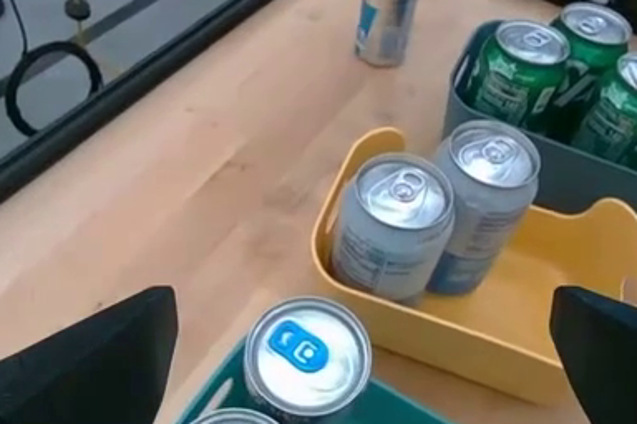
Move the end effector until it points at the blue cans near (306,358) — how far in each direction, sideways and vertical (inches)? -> left: 0.6; down: 2.7
